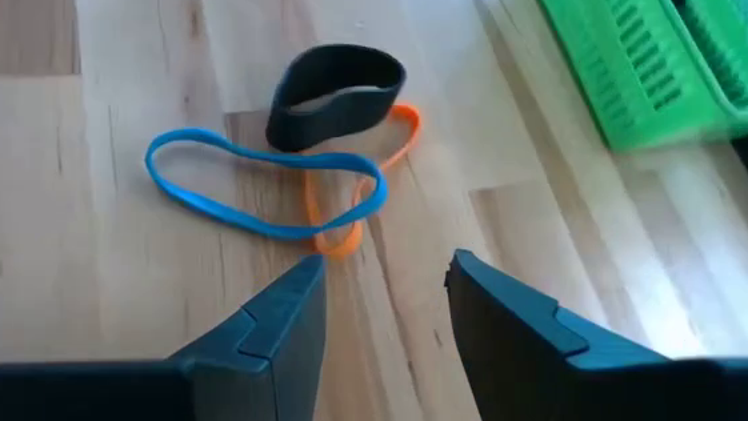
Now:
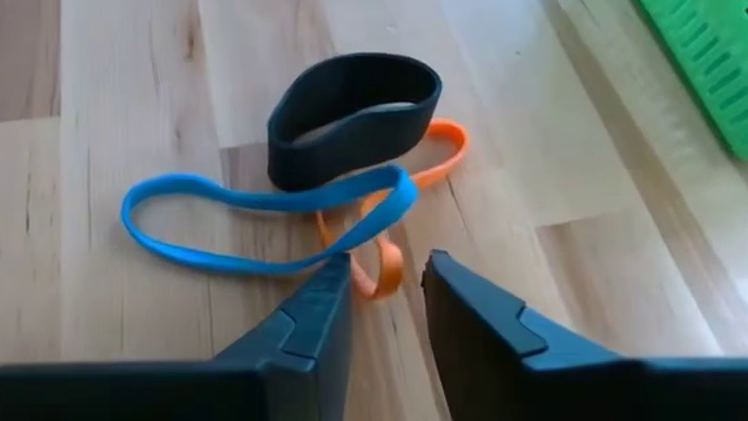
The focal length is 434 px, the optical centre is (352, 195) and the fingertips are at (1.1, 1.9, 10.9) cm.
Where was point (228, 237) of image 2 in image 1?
[233, 185]
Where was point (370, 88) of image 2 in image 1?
[349, 73]
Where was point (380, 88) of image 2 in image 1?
[358, 73]
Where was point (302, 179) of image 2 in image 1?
[294, 142]
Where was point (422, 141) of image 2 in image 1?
[386, 118]
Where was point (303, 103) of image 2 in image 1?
[298, 80]
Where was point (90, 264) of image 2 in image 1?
[118, 204]
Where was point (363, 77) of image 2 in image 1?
[344, 64]
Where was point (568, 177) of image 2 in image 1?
[493, 154]
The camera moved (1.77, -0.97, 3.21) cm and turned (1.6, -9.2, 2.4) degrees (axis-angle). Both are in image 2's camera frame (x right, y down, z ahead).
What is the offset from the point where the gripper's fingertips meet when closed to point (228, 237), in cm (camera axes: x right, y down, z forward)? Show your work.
Same point in image 1: (233, 185)
Lens distortion: small
Corrected for the turn = (233, 185) rotated by (-1.6, 9.2, -2.4) degrees = (305, 201)
Shift in x = 305 - 228 = 77 px
Pixels from centre = 305 - 352 = -47 px
Depth = (focal length * move right - pixels from centre * move ahead) / shift = (434 * 1.77 - (-47) * 3.21) / 77 = (768.18 - (-150.87)) / 77 = 919.05 / 77 = 11.9 cm
Right of the camera = (x - centre x) * depth / focal length = (228 - 352) * 11.9 / 434 = -3.4 cm
Down from the camera = (y - centre y) * depth / focal length = (237 - 195) * 11.9 / 434 = 1.2 cm
Offset = (right, down, depth) - fingertips = (-3.4, 1.2, 11.9) - (1.1, 1.9, 10.9) = (-4.5, -0.7, 1.0) cm
If I closed now, would that point be between the fingertips? maybe
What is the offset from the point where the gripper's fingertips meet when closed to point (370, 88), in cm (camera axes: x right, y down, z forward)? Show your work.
Same point in image 1: (349, 73)
Lens distortion: small
Corrected for the turn = (349, 73) rotated by (-1.6, 9.2, -2.4) degrees = (414, 84)
Shift in x = 414 - 370 = 44 px
Pixels from centre = 414 - 352 = 62 px
Depth = (focal length * move right - pixels from centre * move ahead) / shift = (434 * 1.77 - 62 * 3.21) / 44 = (768.18 - 199.02) / 44 = 569.16 / 44 = 12.9 cm
Right of the camera = (x - centre x) * depth / focal length = (370 - 352) * 12.9 / 434 = 0.5 cm
Down from the camera = (y - centre y) * depth / focal length = (88 - 195) * 12.9 / 434 = -3.2 cm
Offset = (right, down, depth) - fingertips = (0.5, -3.2, 12.9) - (1.1, 1.9, 10.9) = (-0.6, -5.1, 2.0) cm
If I closed now, would that point be between the fingertips? no
